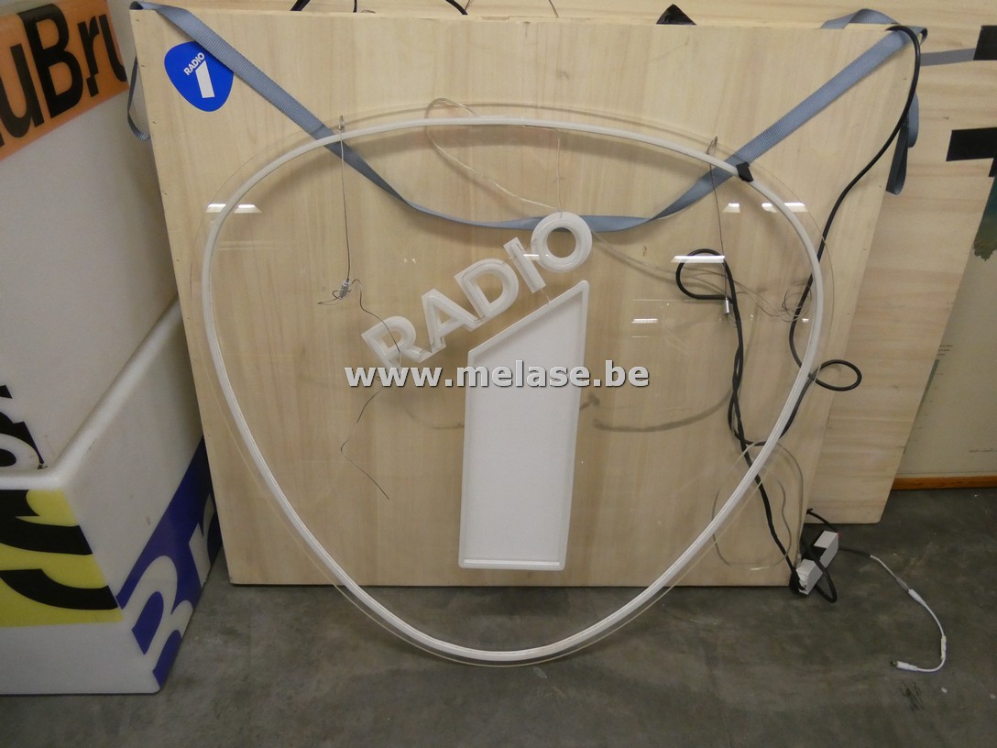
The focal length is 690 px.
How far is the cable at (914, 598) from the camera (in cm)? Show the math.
Endpoints: (841, 547), (939, 671)
Physical span ≈ 31.5 cm
Apparent span = √((939 - 841)² + (671 - 547)²) = 158 px
Depth = focal length · physical span / apparent span = 690 · 31.5 / 158 = 137.6 cm
